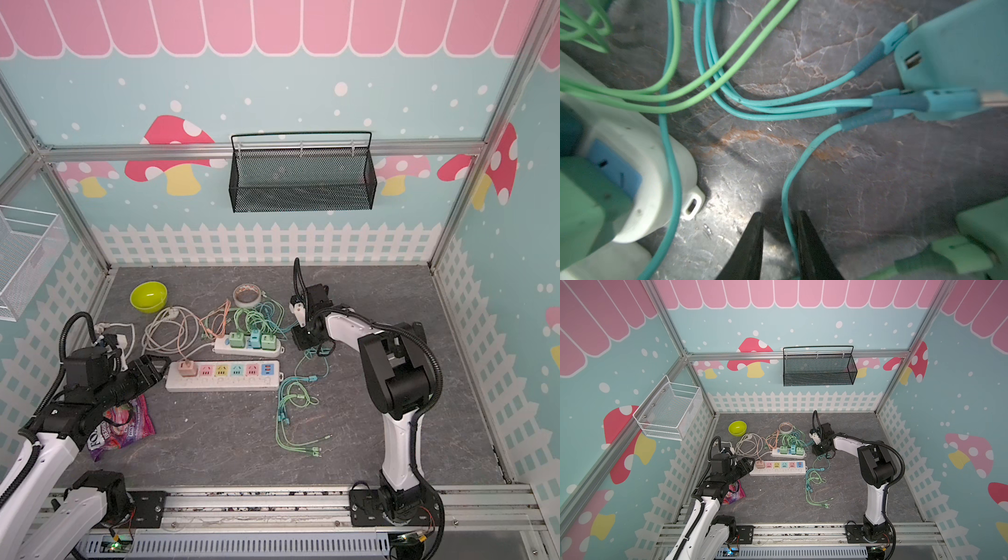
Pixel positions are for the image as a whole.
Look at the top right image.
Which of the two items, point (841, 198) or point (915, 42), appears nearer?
point (915, 42)

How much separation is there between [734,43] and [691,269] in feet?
0.478

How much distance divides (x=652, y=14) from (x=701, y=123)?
0.256 ft

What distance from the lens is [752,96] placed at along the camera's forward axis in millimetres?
100

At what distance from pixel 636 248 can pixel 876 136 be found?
172 millimetres

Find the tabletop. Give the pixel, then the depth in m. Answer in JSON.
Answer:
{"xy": [875, 182], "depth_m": 0.093}

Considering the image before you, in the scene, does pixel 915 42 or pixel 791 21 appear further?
pixel 791 21

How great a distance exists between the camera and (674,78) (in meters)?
0.106

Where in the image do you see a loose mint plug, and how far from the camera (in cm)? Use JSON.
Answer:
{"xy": [965, 254], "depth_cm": 7.3}

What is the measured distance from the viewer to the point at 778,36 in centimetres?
9.7

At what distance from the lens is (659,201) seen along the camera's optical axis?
0.258 feet

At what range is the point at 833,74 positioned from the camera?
0.093 metres

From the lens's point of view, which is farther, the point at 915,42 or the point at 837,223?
the point at 837,223

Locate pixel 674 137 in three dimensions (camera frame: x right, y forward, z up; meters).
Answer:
(-0.072, 0.107, -0.001)

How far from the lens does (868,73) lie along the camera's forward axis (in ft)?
0.299

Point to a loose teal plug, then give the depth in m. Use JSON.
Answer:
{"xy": [896, 36], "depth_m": 0.082}

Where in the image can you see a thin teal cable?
[787,194]

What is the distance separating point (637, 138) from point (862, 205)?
0.131 m

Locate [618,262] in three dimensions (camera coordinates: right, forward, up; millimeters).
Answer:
(-100, 97, -73)

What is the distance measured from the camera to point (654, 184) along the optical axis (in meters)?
0.078

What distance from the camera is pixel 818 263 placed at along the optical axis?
6.2cm
